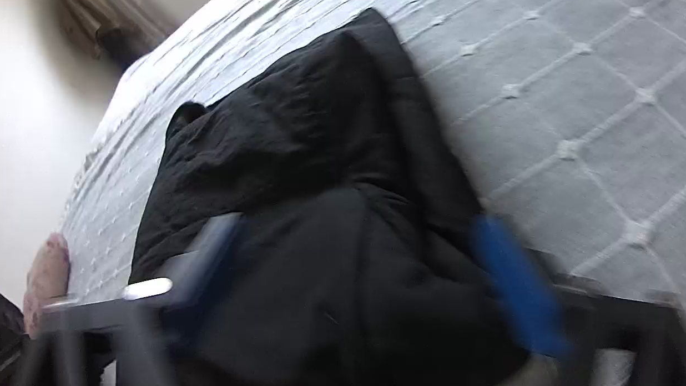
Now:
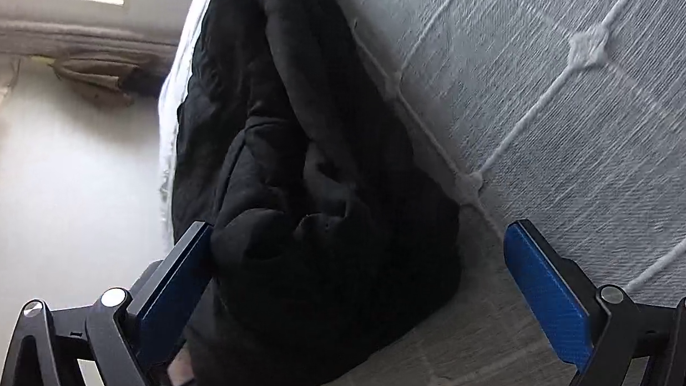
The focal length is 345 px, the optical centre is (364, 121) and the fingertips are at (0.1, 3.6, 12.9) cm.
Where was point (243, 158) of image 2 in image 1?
[379, 224]
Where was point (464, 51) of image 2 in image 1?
[549, 206]
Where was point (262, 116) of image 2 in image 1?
[388, 190]
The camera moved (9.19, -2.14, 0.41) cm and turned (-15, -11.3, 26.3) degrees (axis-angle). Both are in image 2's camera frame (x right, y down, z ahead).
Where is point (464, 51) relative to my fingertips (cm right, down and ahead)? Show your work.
In image 1: (549, 206)
Lens distortion: too large to triangulate
Depth ≈ 14.1 cm
Right of the camera ≈ 4.3 cm
Down from the camera ≈ -3.0 cm
From the fingertips = (right, down, depth) - fingertips = (4.3, -3.0, 14.1) - (0.1, 3.6, 12.9) = (4.2, -6.6, 1.2) cm
Between the fingers? no
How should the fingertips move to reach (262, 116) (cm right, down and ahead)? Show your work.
In image 1: (388, 190)
Lens distortion: small
With the camera's turn undone = (388, 190) rotated by (15, 11.3, -26.3) degrees = (464, 68)
Parallax in x = 464 - 262 = 202 px
Pixels from centre = 464 - 364 = 100 px
Depth = (focal length * move right - pixels from centre * move ahead) / parallax = (345 * 9.19 - 100 * 0.41) / 202 = (3170.55 - 41) / 202 = 3129.55 / 202 = 15.5 cm
Right of the camera = (x - centre x) * depth / focal length = (262 - 364) * 15.5 / 345 = -4.6 cm
Down from the camera = (y - centre y) * depth / focal length = (116 - 121) * 15.5 / 345 = -0.2 cm
From the fingertips = (right, down, depth) - fingertips = (-4.6, -0.2, 15.5) - (0.1, 3.6, 12.9) = (-4.7, -3.8, 2.6) cm
Between the fingers? no
